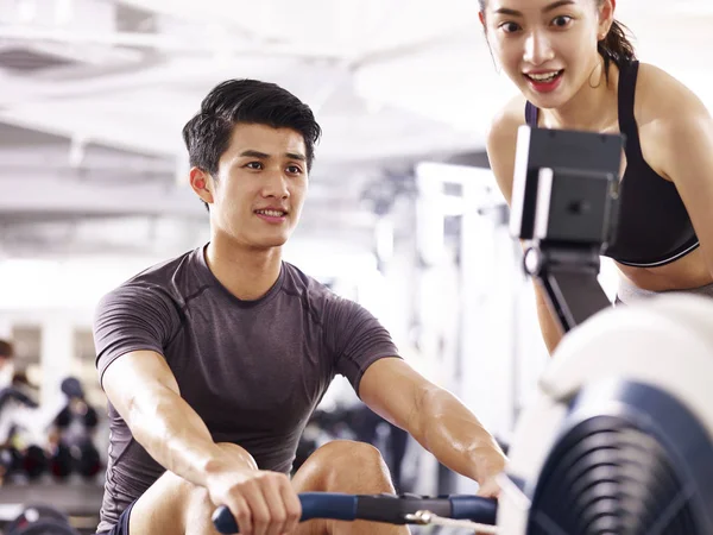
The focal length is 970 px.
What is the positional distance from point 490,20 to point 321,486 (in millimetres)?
807

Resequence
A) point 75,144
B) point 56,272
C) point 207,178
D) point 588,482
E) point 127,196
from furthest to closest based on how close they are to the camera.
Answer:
1. point 56,272
2. point 127,196
3. point 75,144
4. point 207,178
5. point 588,482

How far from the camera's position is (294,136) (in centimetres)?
193

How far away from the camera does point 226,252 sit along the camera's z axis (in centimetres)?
190

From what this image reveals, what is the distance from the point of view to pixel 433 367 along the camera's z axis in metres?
7.27

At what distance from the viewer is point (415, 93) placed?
5.59 m

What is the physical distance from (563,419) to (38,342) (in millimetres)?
11450

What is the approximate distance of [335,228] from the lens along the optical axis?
432 inches

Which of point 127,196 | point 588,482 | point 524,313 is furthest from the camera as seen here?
point 127,196

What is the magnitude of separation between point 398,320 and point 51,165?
12.1 ft

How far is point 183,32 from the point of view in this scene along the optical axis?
203 inches

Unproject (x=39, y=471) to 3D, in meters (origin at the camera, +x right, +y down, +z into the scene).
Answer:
(-2.34, 1.51, 7.21)

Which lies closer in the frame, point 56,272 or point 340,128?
point 340,128

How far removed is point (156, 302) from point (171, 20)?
3.59m

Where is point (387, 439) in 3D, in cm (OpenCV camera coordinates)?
(23, 127, 722)

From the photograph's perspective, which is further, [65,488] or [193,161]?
[65,488]

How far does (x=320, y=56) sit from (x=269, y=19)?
625mm

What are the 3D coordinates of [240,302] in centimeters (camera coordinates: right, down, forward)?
(-22, 7, 187)

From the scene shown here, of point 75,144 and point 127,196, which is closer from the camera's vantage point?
point 75,144

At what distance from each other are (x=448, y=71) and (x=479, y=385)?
2.75 meters

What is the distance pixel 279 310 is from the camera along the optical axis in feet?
6.24

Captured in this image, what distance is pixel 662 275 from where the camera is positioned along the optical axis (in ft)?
5.47

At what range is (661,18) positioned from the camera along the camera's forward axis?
4090 mm
